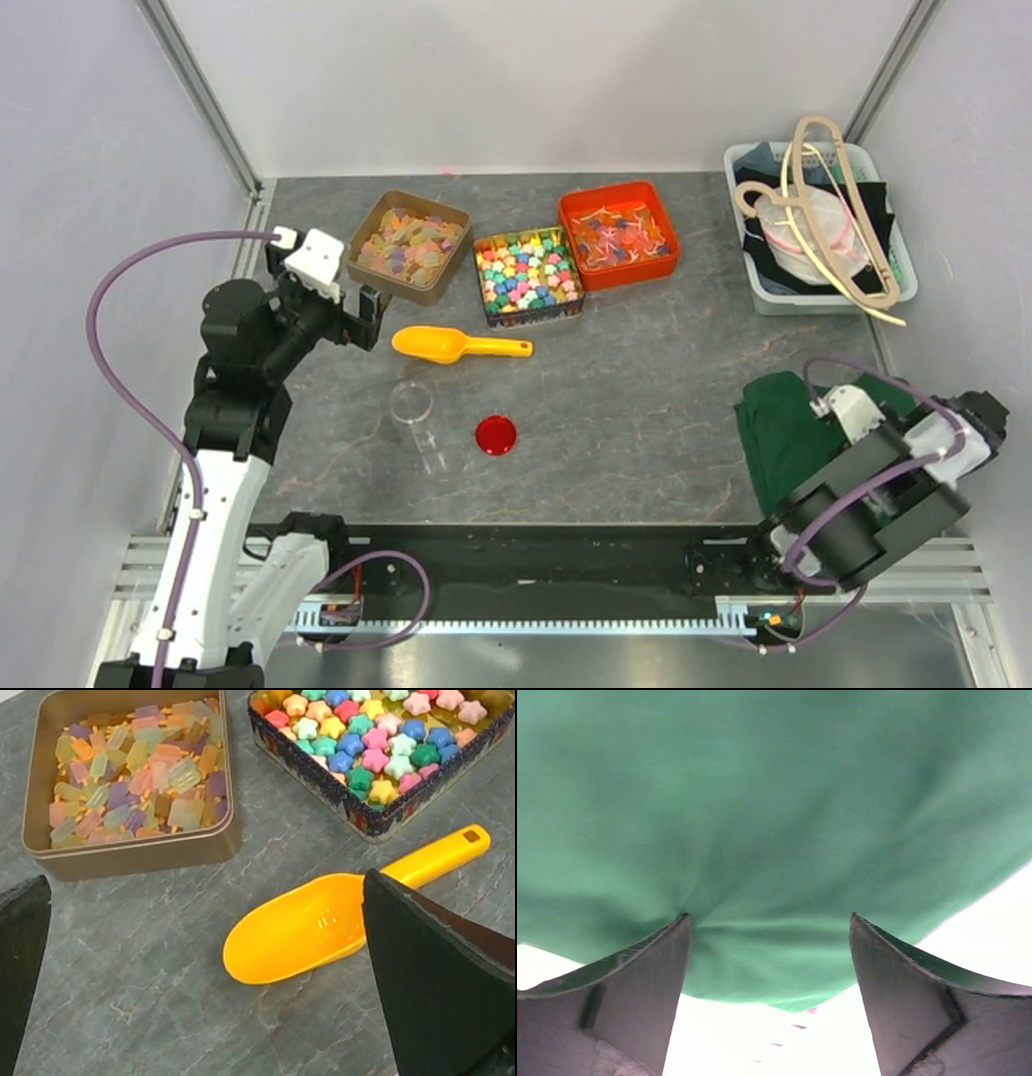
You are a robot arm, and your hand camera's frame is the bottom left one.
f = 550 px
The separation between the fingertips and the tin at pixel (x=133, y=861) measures 329 millimetres.
